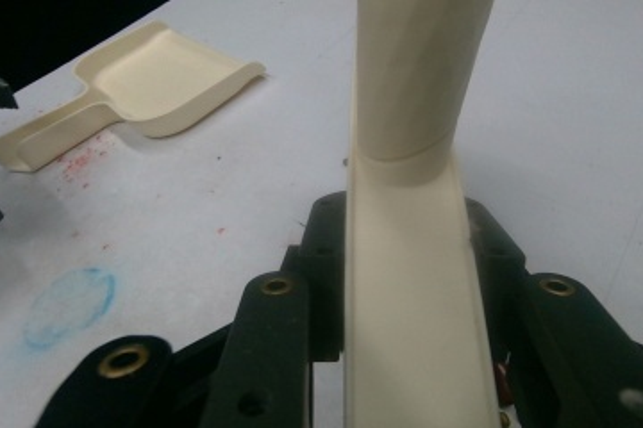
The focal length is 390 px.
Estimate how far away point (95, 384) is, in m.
0.053
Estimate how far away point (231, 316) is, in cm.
18.0
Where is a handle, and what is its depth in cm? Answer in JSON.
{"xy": [29, 147], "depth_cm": 27.5}
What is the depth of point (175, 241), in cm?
21.6
